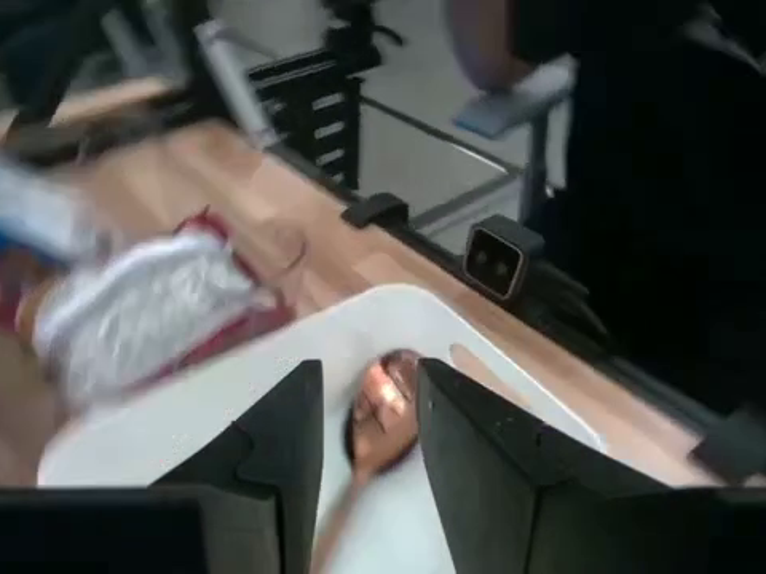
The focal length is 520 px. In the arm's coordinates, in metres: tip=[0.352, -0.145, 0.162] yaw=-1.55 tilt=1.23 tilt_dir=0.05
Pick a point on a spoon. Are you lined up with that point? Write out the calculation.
Spoon: at (372, 431)
Where the gripper would land if it went straight down: below the picture
Offset right in the picture ~ 0.000 m
Offset up in the picture ~ 0.092 m
Picture right, in the arm's axes = (cos(yaw), sin(yaw)) = (cos(-1.55), sin(-1.55)) = (0.021, -1.000)
Picture up, in the arm's axes = (-sin(yaw), cos(yaw)) = (1.000, 0.021)
Move = offset right * picture right + offset up * picture up = 0.000 * (0.021, -1.000) + 0.092 * (1.000, 0.021) = (0.092, 0.002) m
Goal = tip + move = (0.352, -0.145) + (0.092, 0.002) = (0.444, -0.143) m
Distance to move = sqrt(0.092**2 + 0.002**2) = 0.092 m
Lined up (within 0.02 m)? 0.092 >= 0.02, so no
